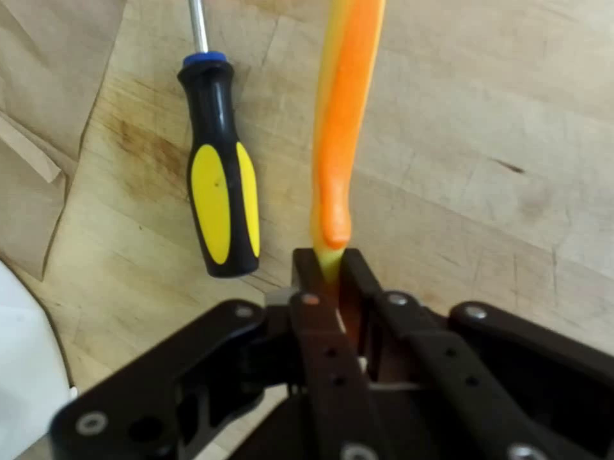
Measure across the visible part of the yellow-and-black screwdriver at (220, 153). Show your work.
Real span ≈ 2.5 cm
Opposite edges: (189, 157), (246, 150)
Apparent span = √((246 - 189)² + (157 - 150)²) = 57 px
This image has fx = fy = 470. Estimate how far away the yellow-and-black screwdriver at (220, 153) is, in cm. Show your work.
Depth = focal length × real span / apparent span = 470 × 2.5 / 57 = 20.6 cm
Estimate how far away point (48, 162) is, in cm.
26.3
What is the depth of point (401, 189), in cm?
18.8
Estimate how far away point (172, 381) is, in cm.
9.4
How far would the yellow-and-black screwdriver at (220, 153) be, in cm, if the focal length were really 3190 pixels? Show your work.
Depth = focal length × real span / apparent span = 3190 × 2.5 / 57 = 139.9 cm
